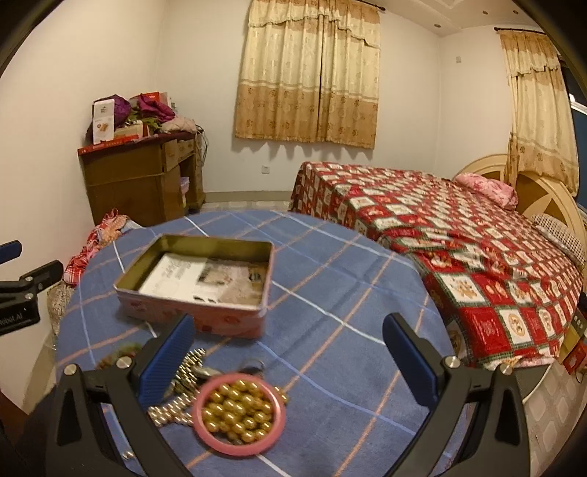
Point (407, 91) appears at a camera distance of 189 centimetres.
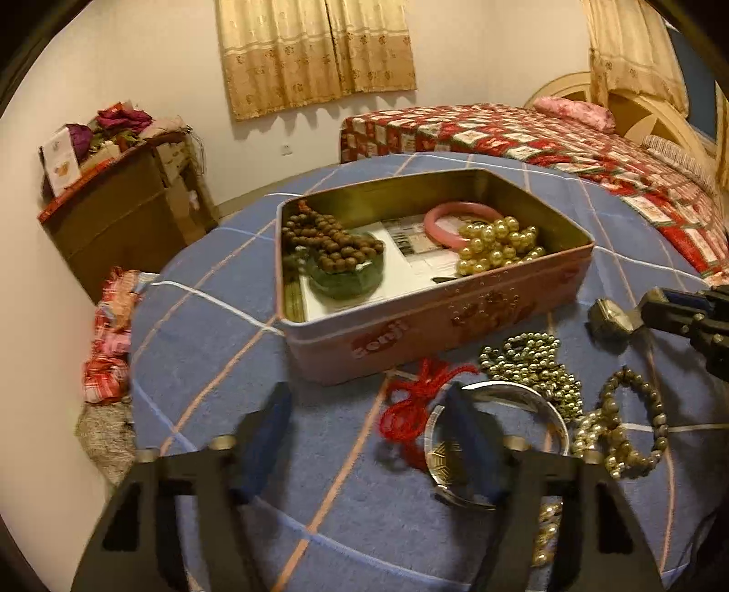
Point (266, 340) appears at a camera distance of 17 centimetres.
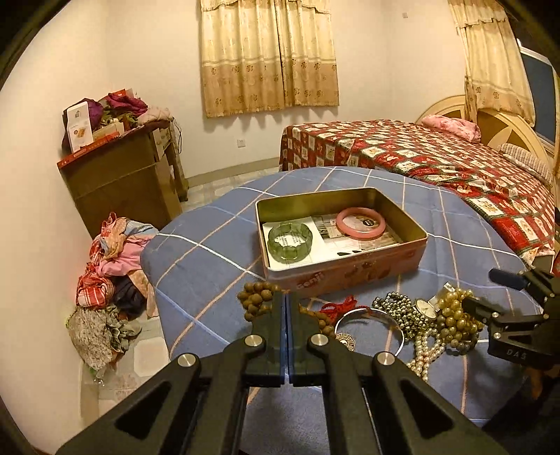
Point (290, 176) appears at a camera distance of 48 centimetres.
